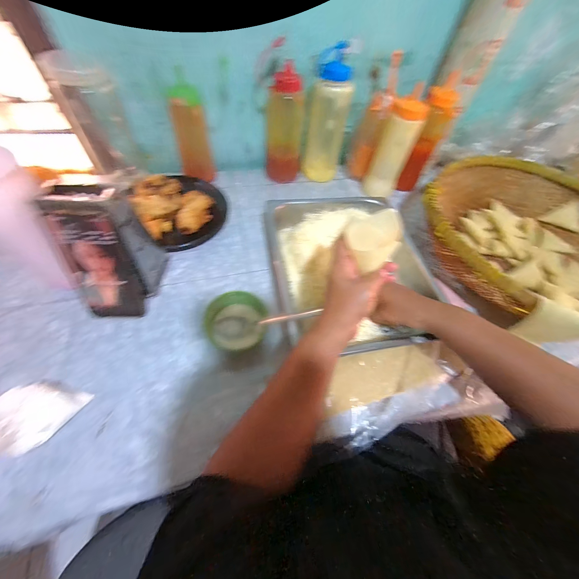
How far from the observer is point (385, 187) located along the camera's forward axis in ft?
1.97

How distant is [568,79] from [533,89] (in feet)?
0.20

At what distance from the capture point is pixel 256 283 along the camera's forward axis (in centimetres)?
44.7

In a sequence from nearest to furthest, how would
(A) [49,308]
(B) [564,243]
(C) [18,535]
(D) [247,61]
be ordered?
(C) [18,535]
(A) [49,308]
(D) [247,61]
(B) [564,243]

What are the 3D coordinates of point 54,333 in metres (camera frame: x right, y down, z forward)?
(-0.350, 0.066, 0.368)

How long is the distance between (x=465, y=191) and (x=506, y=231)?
0.504ft

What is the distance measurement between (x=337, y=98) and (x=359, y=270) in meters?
0.42

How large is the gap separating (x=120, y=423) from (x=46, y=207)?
27.0 centimetres

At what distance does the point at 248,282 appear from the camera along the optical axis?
0.45m

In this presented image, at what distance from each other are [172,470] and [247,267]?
1.047ft

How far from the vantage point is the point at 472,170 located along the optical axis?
1.992ft

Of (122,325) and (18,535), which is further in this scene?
(122,325)

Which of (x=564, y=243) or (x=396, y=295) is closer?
(x=396, y=295)

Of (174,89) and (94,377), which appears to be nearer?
(94,377)

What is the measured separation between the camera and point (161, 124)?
521 mm

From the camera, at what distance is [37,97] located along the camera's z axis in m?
0.47

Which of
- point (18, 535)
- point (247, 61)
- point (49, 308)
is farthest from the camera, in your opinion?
point (247, 61)

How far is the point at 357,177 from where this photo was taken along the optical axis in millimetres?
626

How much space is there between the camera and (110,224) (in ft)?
0.99

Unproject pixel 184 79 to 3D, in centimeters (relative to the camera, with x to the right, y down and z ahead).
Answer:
(-19.7, -39.3, 46.3)

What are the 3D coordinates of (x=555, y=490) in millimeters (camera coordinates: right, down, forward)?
(278, 210, 259)

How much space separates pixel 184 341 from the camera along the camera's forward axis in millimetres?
376

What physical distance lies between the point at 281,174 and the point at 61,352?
1.792 ft
